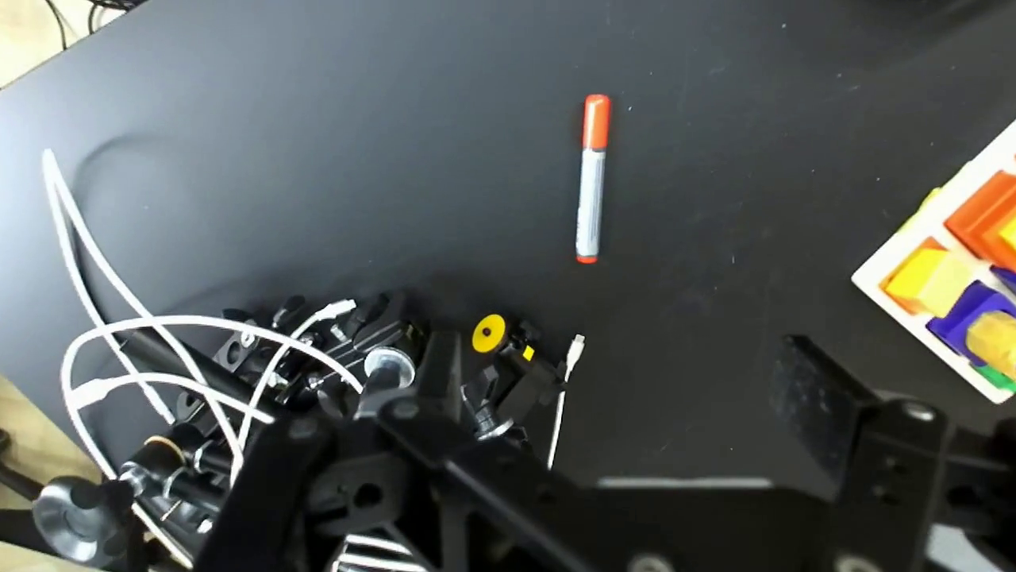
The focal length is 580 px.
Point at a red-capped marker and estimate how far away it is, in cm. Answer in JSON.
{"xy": [592, 179], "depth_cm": 44.6}
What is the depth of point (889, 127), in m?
0.46
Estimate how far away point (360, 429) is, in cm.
11.6
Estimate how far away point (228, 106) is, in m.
0.43
